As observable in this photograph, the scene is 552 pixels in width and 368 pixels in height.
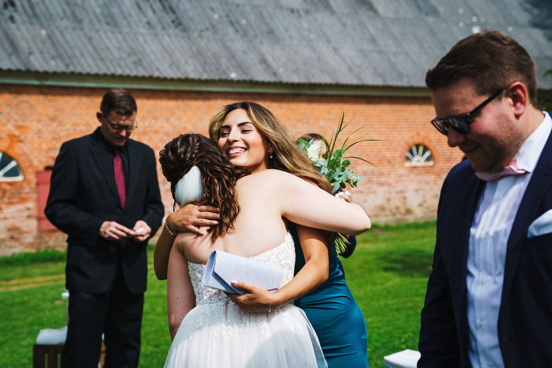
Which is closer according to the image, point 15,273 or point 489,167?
point 489,167

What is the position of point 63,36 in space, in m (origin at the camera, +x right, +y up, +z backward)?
(-5.64, 3.92, -14.16)

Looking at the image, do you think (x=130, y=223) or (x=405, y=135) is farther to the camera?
(x=405, y=135)

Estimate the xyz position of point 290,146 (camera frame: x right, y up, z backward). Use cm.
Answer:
(9, 21, -309)

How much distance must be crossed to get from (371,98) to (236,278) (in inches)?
619

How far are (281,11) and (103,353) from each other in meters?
14.7

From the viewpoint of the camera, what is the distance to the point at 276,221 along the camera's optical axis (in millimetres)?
2682

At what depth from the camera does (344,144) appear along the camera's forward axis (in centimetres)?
356

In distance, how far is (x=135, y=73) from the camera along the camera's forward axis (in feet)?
45.9

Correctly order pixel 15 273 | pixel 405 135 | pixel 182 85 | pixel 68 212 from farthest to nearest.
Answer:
pixel 405 135, pixel 182 85, pixel 15 273, pixel 68 212

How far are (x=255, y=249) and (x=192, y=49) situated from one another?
45.0ft

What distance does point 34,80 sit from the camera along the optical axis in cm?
1320

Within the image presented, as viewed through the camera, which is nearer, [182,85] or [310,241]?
[310,241]

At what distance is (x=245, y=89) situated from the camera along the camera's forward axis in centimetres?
1554

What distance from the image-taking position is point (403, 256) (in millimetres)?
12383

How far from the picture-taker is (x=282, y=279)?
2668 mm

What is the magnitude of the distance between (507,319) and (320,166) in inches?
71.1

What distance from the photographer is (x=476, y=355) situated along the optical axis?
2.02 metres

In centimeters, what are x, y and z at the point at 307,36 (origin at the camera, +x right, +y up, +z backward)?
(103, 483, -1748)

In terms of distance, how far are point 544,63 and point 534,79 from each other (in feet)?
69.1

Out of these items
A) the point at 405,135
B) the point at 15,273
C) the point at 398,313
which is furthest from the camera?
the point at 405,135

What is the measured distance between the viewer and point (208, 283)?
2.38m

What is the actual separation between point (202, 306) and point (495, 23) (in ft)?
69.6
